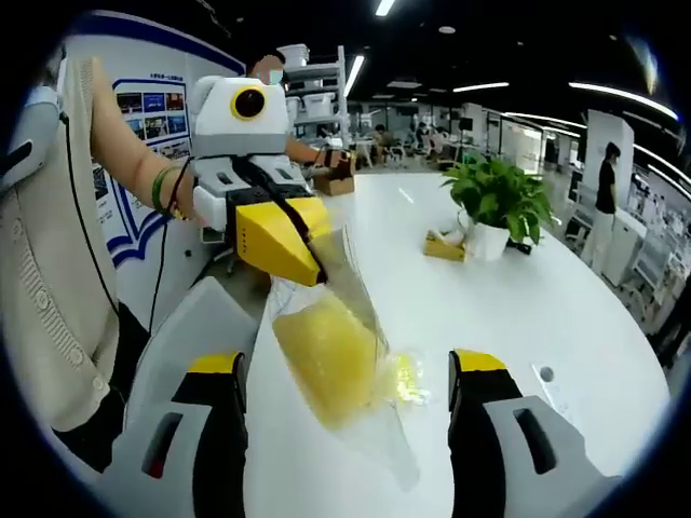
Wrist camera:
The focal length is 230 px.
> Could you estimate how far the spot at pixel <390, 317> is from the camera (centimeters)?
About 49 centimetres
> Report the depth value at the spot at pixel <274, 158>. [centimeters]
About 16 centimetres
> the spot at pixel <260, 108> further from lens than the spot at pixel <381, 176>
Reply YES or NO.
NO
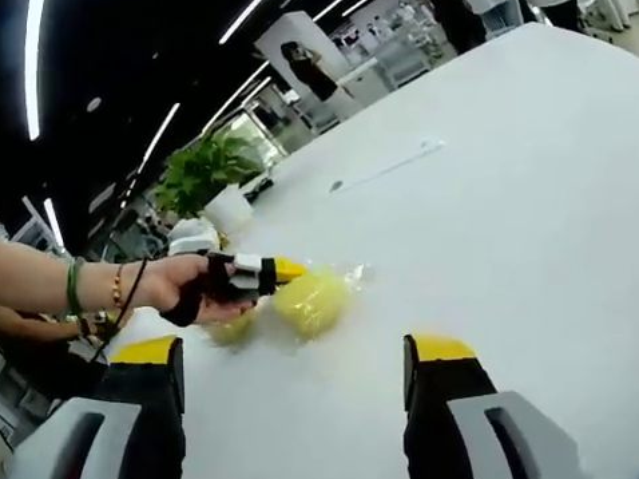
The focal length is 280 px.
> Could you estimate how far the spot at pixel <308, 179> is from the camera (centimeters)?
About 80 centimetres
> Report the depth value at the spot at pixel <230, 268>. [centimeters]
About 33 centimetres
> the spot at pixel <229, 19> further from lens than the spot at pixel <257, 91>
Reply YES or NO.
NO
